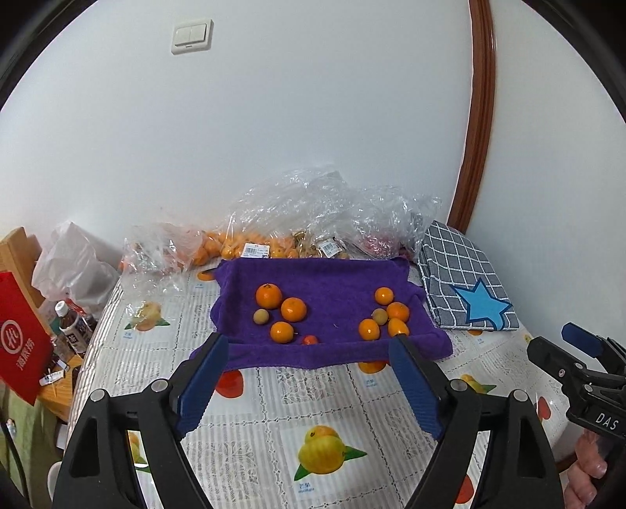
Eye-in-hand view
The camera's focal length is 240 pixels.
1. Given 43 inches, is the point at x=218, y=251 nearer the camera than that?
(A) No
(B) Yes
B
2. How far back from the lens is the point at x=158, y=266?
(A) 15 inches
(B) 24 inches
A
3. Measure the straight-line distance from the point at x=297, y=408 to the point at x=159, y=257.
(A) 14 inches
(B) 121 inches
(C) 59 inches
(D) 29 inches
A
